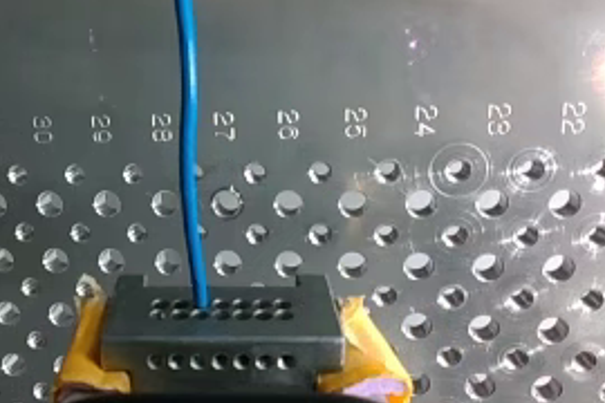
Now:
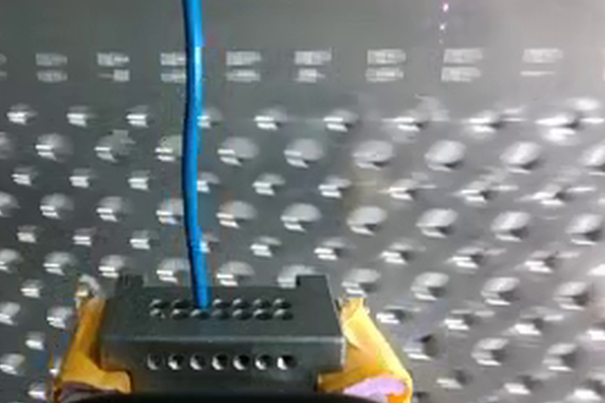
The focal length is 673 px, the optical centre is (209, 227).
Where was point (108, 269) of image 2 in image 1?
hidden
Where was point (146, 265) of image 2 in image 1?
hidden
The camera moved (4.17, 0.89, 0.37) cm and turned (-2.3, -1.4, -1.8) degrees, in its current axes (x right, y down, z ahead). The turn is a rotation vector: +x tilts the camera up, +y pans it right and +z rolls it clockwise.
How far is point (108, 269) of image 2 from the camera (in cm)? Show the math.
Same point in image 1: hidden, so can't triangulate
Depth by eye: about 22.5 cm
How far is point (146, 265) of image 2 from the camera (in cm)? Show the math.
Same point in image 1: hidden, so can't triangulate
Depth by eye: about 22.2 cm
